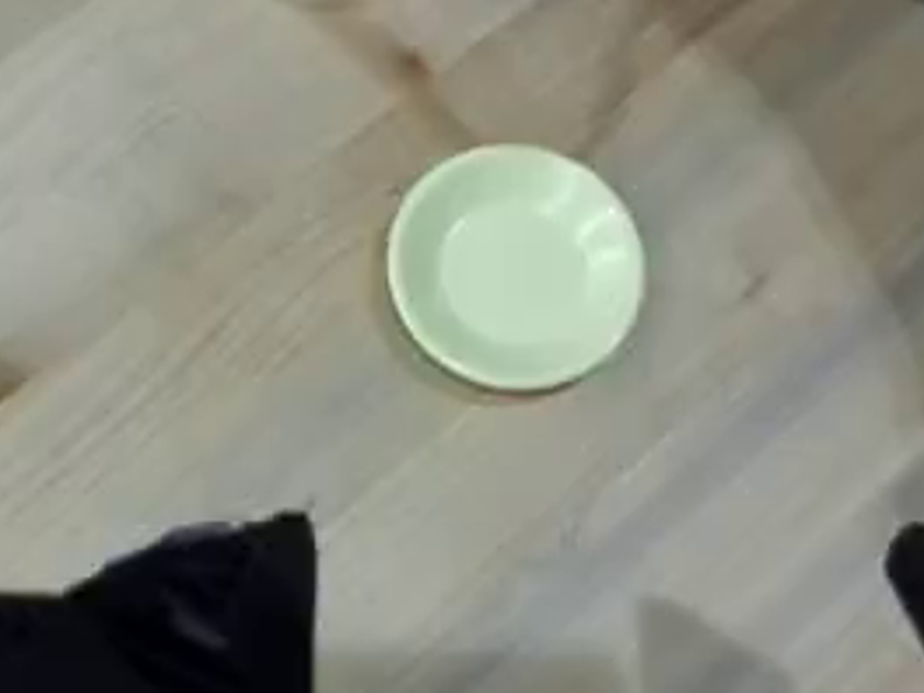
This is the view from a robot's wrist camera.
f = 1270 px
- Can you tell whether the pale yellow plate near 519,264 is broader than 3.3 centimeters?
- yes
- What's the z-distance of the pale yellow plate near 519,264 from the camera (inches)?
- 15.7 inches
